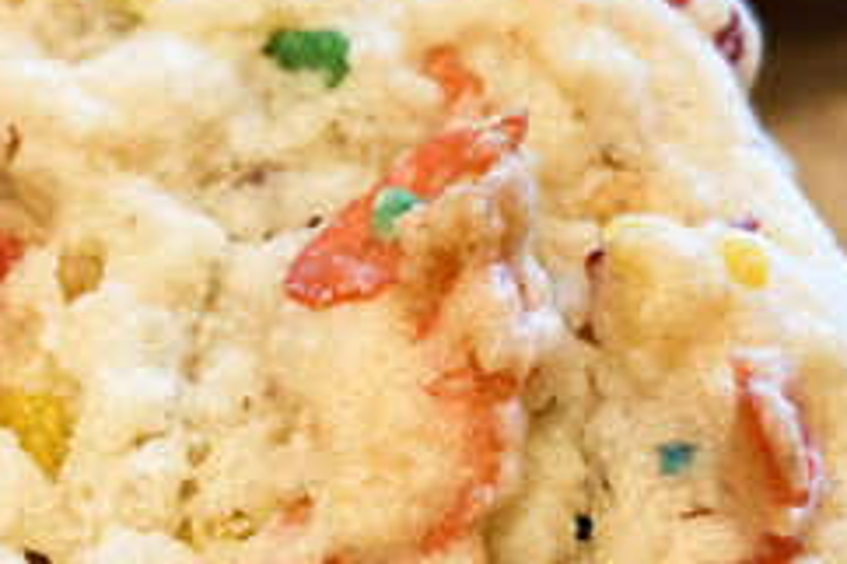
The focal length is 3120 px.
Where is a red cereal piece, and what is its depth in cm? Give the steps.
Position in the image: (351, 232)
Edge pixels: (295, 299), (519, 113)
Apparent size = sqrt((519 - 295)^2 + (299 - 113)^2) = 291 px
Actual size ≈ 1.2 cm
Depth = focal length * actual size / apparent size = 3120 * 1.2 / 291 = 12.9 cm
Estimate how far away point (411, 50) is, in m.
0.13
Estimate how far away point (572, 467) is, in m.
0.12
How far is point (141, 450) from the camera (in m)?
0.12
